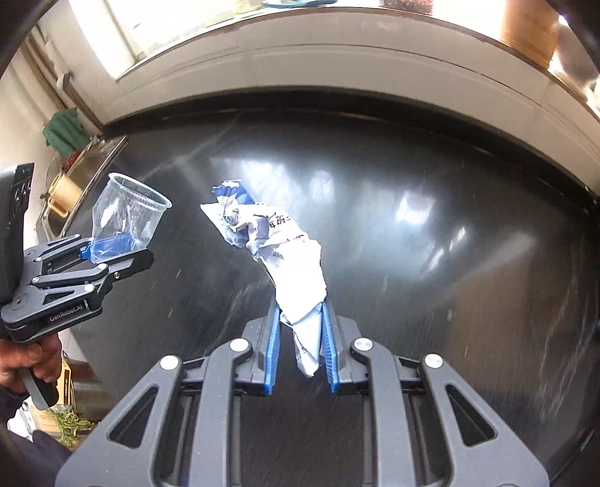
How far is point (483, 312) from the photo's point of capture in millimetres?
158

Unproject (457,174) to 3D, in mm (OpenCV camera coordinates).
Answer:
(193, -87, 225)

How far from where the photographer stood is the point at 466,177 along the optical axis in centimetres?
22.1

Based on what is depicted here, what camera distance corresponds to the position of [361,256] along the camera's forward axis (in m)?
0.205

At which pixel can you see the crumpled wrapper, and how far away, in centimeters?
(278, 255), 11.6 centimeters

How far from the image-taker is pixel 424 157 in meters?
0.243

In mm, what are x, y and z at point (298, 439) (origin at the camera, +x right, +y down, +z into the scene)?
(-2, 166, 143)

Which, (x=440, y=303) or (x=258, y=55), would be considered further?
(x=258, y=55)

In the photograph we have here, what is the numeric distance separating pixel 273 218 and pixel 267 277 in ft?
0.344

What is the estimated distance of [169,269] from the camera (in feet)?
0.775

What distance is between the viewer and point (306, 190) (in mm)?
247

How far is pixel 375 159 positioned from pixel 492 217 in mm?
159

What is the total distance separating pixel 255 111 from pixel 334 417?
0.434 metres

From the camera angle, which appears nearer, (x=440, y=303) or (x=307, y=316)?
(x=307, y=316)

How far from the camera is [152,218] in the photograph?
0.494 feet

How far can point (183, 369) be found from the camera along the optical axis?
63mm

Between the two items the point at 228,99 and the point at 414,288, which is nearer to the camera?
the point at 414,288

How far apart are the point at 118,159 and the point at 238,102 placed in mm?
348
